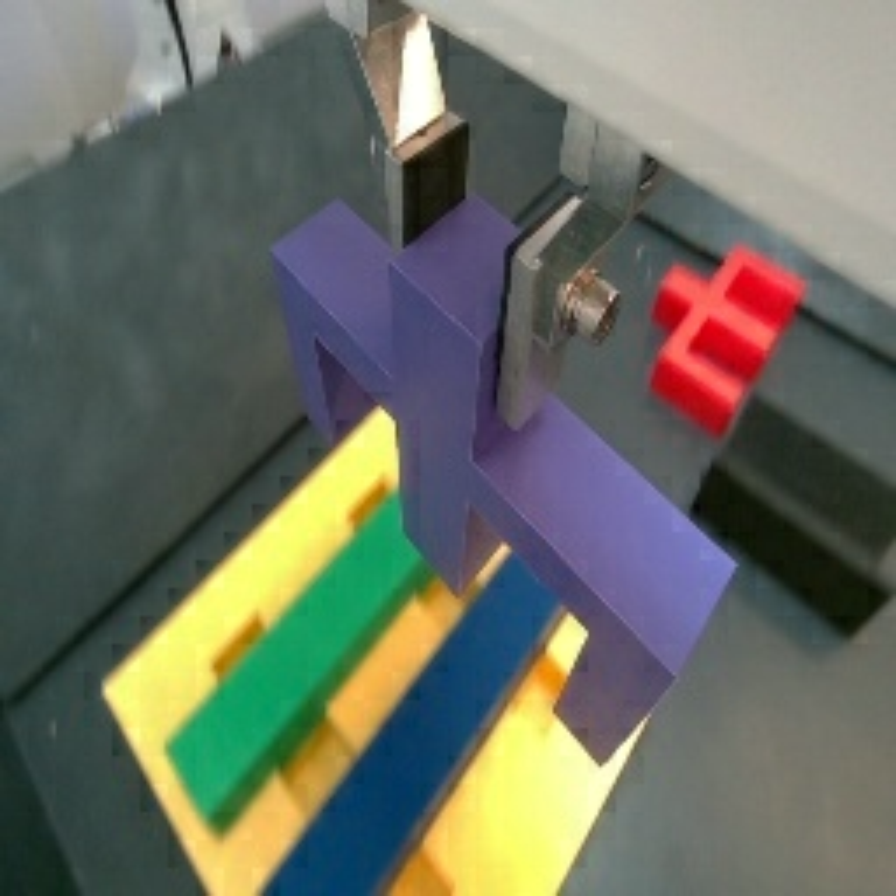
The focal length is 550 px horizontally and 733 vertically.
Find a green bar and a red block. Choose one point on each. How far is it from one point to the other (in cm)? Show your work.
Green bar: at (278, 694), depth ≈ 27.6 cm
Red block: at (726, 327), depth ≈ 47.4 cm
Gap across the image ≈ 37.4 cm
Depth gap = 47.4 - 27.6 = 19.8 cm
Straight-line distance = sqrt(gap across the image^2 + depth gap^2) = sqrt(37.4^2 + 19.8^2) = 42.3 cm
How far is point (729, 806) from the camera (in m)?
0.322
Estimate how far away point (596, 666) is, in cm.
15.1
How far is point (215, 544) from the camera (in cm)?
41.0
